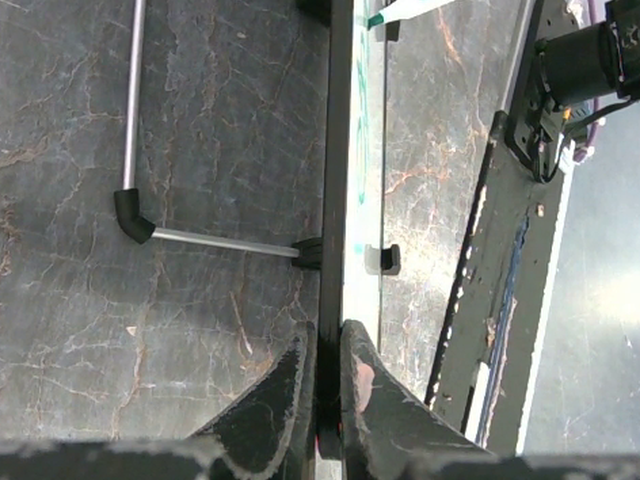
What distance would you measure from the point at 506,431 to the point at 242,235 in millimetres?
283

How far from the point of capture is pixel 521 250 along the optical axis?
1.632 feet

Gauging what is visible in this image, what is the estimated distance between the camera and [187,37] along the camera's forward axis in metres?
0.303

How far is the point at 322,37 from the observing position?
36.7 centimetres

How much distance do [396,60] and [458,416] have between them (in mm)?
259

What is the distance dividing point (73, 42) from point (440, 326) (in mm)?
289

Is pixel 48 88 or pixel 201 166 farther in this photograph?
pixel 201 166

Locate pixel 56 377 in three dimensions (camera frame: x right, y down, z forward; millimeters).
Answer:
(-109, 57, 243)

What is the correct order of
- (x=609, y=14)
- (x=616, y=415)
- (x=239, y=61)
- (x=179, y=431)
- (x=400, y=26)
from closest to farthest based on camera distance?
(x=179, y=431)
(x=239, y=61)
(x=400, y=26)
(x=609, y=14)
(x=616, y=415)

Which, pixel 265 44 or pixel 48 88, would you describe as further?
pixel 265 44

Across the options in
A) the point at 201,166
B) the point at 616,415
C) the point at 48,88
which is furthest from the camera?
the point at 616,415

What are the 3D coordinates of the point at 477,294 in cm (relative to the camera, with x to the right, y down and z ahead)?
(12.3, 4.3, 45.0)

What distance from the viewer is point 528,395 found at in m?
0.481

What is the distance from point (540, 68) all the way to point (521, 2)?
6.8cm

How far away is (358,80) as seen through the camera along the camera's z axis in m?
0.154

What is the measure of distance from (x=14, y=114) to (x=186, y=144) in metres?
0.078

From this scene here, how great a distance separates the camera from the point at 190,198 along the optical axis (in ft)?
0.962

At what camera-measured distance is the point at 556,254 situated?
1.770ft

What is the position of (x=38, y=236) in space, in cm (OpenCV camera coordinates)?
(-11.6, -0.1, 24.4)

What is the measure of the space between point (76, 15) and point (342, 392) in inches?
9.36

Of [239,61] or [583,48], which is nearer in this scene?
[239,61]

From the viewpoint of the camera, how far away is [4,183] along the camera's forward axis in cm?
23.8

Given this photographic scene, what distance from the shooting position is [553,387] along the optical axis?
20.15 inches
